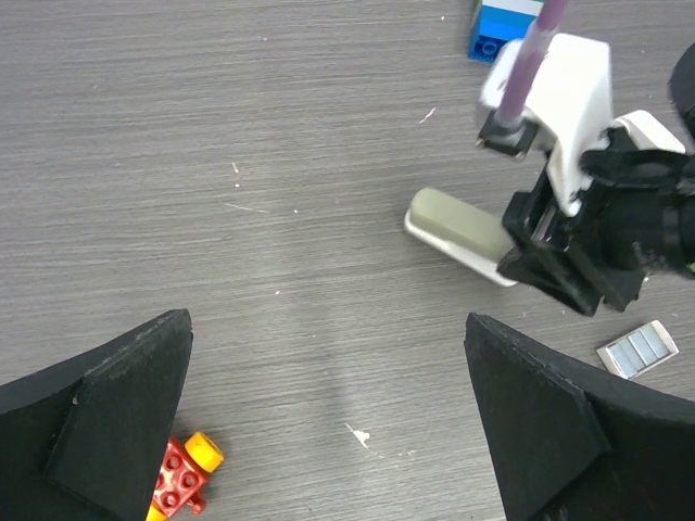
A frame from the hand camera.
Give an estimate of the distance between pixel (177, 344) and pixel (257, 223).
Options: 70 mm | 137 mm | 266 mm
266 mm
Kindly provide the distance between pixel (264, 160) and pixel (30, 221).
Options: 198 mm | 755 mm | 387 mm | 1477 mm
198 mm
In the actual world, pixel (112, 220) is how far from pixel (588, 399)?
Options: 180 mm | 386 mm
386 mm
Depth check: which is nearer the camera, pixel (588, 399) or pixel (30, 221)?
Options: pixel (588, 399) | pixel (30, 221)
pixel (588, 399)
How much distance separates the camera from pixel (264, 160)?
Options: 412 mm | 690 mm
412 mm
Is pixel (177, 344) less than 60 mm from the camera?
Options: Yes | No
No
